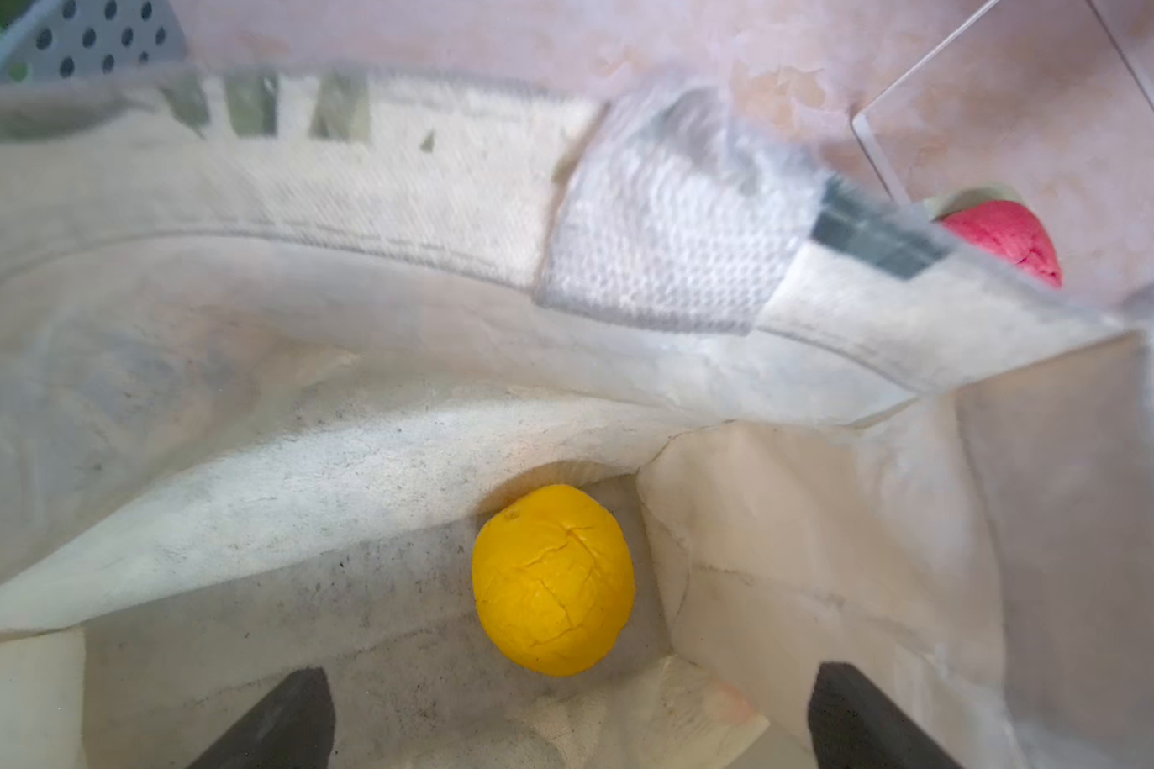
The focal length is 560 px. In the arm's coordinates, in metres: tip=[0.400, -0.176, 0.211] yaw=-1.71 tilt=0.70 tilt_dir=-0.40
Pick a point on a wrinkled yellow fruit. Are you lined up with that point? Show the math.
Wrinkled yellow fruit: pixel (555, 582)
Where the gripper would land if lowered straight down: (487, 590)
Error right in the image ~ 0.026 m
Error up in the image ~ 0.004 m
Image right, in the arm's axes = (cos(yaw), sin(yaw)) = (cos(-1.71), sin(-1.71)) = (-0.139, -0.990)
Image up, in the arm's axes = (-sin(yaw), cos(yaw)) = (0.990, -0.139)
Move = error right * image right + error up * image up = 0.026 * (-0.139, -0.990) + 0.004 * (0.990, -0.139) = (0.000, -0.026) m
New position = tip + move = (0.400, -0.176) + (0.000, -0.026) = (0.400, -0.202) m
Distance to move = sqrt(0.000**2 + (-0.026)**2) = 0.026 m
Lined up (within 0.02 m)? 0.026 >= 0.02, so no
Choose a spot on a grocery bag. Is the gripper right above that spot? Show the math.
Grocery bag: pixel (180, 339)
Where the gripper would land if lowered straight down: (487, 590)
Error right in the image ~ -0.071 m
Error up in the image ~ 0.062 m
Image right, in the arm's axes = (cos(yaw), sin(yaw)) = (cos(-1.71), sin(-1.71)) = (-0.139, -0.990)
Image up, in the arm's axes = (-sin(yaw), cos(yaw)) = (0.990, -0.139)
Move = error right * image right + error up * image up = -0.071 * (-0.139, -0.990) + 0.062 * (0.990, -0.139) = (0.071, 0.062) m
New position = tip + move = (0.400, -0.176) + (0.071, 0.062) = (0.471, -0.114) m
Distance to move = sqrt(0.071**2 + 0.062**2) = 0.094 m
Lined up (within 0.02 m)? 0.094 >= 0.02, so no
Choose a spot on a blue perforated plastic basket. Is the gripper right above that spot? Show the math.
Blue perforated plastic basket: pixel (101, 21)
Where the gripper would land if lowered straight down: (487, 590)
Error right in the image ~ -0.162 m
Error up in the image ~ 0.214 m
Image right, in the arm's axes = (cos(yaw), sin(yaw)) = (cos(-1.71), sin(-1.71)) = (-0.139, -0.990)
Image up, in the arm's axes = (-sin(yaw), cos(yaw)) = (0.990, -0.139)
Move = error right * image right + error up * image up = -0.162 * (-0.139, -0.990) + 0.214 * (0.990, -0.139) = (0.234, 0.131) m
New position = tip + move = (0.400, -0.176) + (0.234, 0.131) = (0.634, -0.045) m
Distance to move = sqrt(0.234**2 + 0.131**2) = 0.268 m
Lined up (within 0.02 m)? 0.268 >= 0.02, so no
